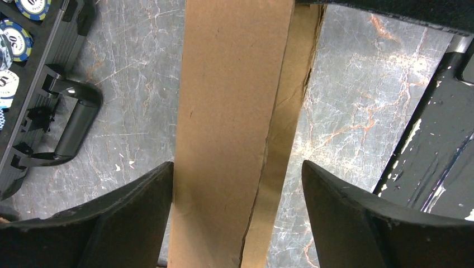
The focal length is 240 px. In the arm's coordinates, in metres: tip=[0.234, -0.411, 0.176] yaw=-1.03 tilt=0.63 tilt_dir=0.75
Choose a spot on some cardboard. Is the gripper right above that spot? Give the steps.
Cardboard: pixel (251, 39)
Going straight down, the gripper lands at: (237, 164)
Error right in the picture ≈ 0.012 m
Error up in the picture ≈ 0.068 m
Picture right, in the arm's axes = (cos(yaw), sin(yaw)) = (cos(-1.03), sin(-1.03)) = (0.515, -0.857)
Picture up, in the arm's axes = (-sin(yaw), cos(yaw)) = (0.857, 0.515)
Move = error right × picture right + error up × picture up = 0.012 × (0.515, -0.857) + 0.068 × (0.857, 0.515) = (0.064, 0.025) m
Goal = tip + move = (0.234, -0.411) + (0.064, 0.025) = (0.298, -0.386) m
Distance to move = √(0.064² + 0.025²) = 0.069 m
Lined up (within 0.02 m)? 0.069 ≥ 0.02, so no
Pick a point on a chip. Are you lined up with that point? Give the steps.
Chip: pixel (20, 39)
Going straight down, the gripper lands at: (237, 164)
Error right in the picture ≈ -0.249 m
Error up in the picture ≈ 0.089 m
Picture right, in the arm's axes = (cos(yaw), sin(yaw)) = (cos(-1.03), sin(-1.03)) = (0.515, -0.857)
Picture up, in the arm's axes = (-sin(yaw), cos(yaw)) = (0.857, 0.515)
Move = error right × picture right + error up × picture up = -0.249 × (0.515, -0.857) + 0.089 × (0.857, 0.515) = (-0.052, 0.259) m
Goal = tip + move = (0.234, -0.411) + (-0.052, 0.259) = (0.182, -0.152) m
Distance to move = √((-0.052)² + 0.259²) = 0.264 m
Lined up (within 0.02 m)? 0.264 ≥ 0.02, so no
